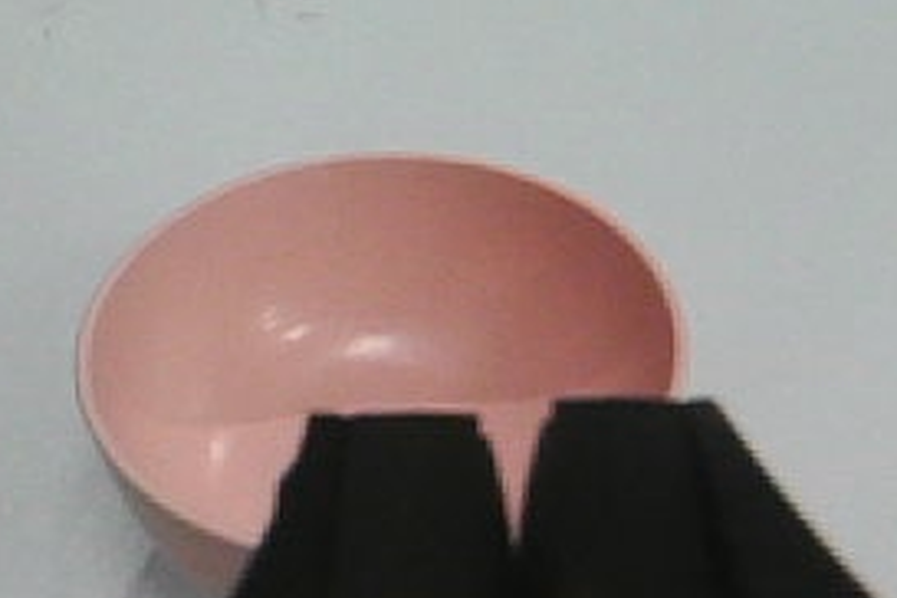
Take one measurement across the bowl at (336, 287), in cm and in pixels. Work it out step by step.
Actual size ≈ 13.4 cm
Edge pixels: (82, 410), (663, 283)
Size in the image = √((663 - 82)² + (410 - 283)²) = 595 px
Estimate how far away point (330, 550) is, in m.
0.092
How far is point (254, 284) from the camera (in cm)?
39.9
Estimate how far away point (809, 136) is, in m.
0.525
